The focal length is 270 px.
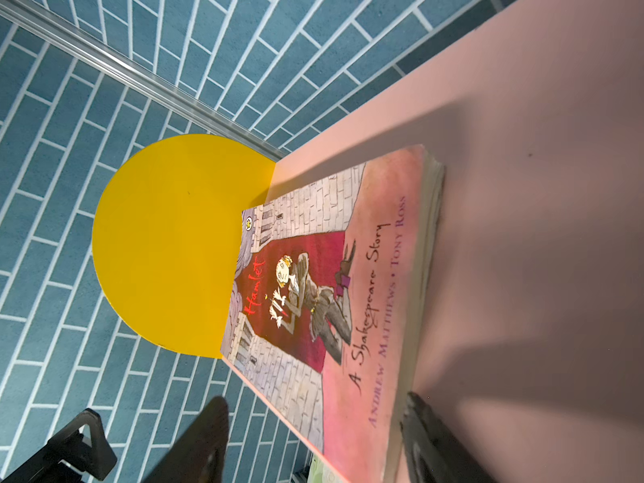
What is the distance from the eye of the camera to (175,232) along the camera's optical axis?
23.8 cm

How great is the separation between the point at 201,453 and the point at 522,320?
0.102m

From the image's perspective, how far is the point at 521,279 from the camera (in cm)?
9.0

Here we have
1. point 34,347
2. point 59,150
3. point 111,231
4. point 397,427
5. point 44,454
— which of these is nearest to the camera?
point 397,427

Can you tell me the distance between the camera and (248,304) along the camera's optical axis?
229 mm

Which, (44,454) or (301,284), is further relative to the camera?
(44,454)

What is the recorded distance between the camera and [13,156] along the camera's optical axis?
430 mm

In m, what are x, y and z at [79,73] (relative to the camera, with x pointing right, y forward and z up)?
(-0.442, 0.487, 0.285)

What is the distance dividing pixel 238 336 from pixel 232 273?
0.203 feet

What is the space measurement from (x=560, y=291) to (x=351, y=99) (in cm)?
45.5

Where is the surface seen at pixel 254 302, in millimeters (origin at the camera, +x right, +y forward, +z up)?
(-56, 221, -47)

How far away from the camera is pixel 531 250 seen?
9.1 centimetres

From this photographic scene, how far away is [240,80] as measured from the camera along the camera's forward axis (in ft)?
1.620

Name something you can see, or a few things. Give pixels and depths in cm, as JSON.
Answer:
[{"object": "red-grey-pink illustrated book", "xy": [314, 293], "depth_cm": 15.8}]

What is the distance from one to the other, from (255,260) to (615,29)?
0.221m

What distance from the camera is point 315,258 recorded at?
0.165 metres

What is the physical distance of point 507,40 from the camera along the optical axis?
11.9 centimetres

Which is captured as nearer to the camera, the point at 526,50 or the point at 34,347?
the point at 526,50
